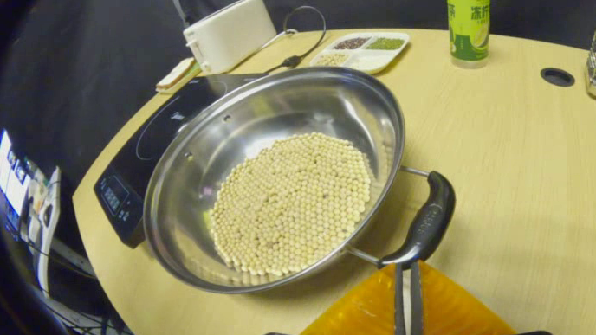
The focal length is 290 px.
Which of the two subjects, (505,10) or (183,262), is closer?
(183,262)

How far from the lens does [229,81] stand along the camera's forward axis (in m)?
0.465

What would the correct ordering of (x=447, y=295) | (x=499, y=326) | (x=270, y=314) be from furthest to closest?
1. (x=270, y=314)
2. (x=447, y=295)
3. (x=499, y=326)

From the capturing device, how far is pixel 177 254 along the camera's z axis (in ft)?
0.792

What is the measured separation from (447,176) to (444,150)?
0.040 metres

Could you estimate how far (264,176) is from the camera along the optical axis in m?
0.324

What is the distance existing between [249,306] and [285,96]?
0.886 feet

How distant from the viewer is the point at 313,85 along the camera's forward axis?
319 millimetres

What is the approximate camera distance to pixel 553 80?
0.820 feet

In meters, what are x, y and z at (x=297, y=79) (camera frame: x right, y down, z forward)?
(-0.006, -0.120, 0.327)

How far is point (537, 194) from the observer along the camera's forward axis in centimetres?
17.8

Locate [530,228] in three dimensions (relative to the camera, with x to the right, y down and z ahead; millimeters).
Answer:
(185, 63, 164)

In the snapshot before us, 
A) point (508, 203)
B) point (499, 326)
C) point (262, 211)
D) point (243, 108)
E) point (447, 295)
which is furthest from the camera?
point (243, 108)

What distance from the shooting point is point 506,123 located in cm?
24.4

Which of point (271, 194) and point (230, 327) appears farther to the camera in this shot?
point (271, 194)

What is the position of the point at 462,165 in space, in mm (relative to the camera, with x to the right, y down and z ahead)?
(159, -1, 237)

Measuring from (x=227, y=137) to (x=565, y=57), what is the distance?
0.561 m

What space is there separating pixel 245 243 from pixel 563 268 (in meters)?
0.289

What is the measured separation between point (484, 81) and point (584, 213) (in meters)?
0.252

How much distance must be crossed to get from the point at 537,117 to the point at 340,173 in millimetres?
246

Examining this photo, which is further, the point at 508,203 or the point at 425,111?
the point at 425,111

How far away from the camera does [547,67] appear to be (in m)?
0.270

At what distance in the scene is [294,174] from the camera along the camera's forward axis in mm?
308
